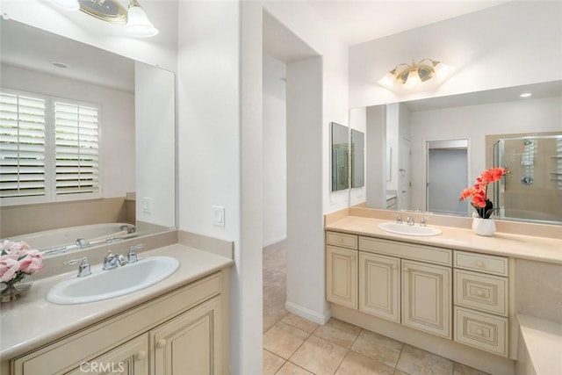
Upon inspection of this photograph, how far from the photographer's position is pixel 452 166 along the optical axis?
223cm

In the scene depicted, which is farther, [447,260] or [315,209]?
[315,209]

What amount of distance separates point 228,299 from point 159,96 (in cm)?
141

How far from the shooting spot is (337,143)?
7.98 feet

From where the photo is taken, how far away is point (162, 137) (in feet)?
5.55

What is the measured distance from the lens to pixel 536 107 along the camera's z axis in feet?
6.10

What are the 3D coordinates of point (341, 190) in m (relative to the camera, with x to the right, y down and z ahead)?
(0.62, 0.03, 2.49)

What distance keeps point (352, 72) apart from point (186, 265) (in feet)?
8.17

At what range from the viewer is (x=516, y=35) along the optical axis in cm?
192

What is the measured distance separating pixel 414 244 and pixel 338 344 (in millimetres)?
1019

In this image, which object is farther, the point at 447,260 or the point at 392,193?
the point at 392,193

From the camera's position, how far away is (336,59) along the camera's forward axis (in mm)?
2451

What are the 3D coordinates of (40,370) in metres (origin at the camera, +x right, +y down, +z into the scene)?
(-0.78, 0.60, 0.79)

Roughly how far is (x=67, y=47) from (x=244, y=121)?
99cm

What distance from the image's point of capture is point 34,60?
46.9 inches

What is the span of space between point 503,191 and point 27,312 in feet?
9.83

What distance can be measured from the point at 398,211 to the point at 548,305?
1.18 metres

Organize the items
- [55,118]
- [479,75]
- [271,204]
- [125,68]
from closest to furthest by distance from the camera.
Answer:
[55,118]
[125,68]
[479,75]
[271,204]

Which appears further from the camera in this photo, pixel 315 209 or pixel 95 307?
pixel 315 209

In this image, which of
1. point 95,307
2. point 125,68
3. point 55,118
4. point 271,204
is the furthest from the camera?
point 271,204

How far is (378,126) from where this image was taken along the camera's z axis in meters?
2.54

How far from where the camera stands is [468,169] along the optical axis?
7.06ft

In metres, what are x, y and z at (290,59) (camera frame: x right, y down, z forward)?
(0.09, -1.20, 2.28)
